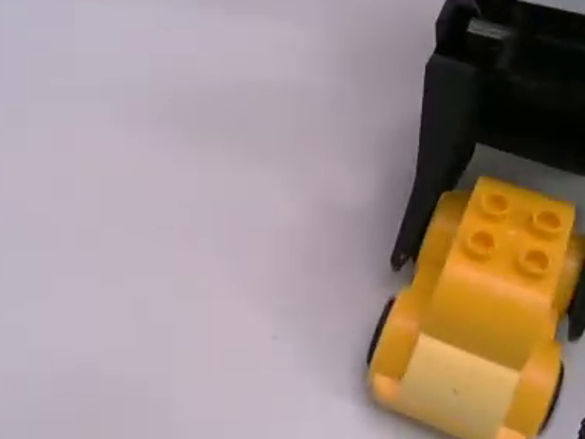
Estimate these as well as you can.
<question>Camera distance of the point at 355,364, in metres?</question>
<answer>I'd say 0.221 metres.</answer>
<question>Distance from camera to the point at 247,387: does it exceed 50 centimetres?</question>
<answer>no</answer>
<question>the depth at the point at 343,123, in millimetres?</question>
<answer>It's roughly 300 millimetres from the lens.</answer>
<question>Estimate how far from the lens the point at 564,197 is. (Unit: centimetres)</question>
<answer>About 27.2 centimetres from the camera.</answer>
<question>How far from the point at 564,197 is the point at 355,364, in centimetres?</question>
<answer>It's about 12.9 centimetres.</answer>
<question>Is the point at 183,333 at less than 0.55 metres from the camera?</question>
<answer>yes</answer>
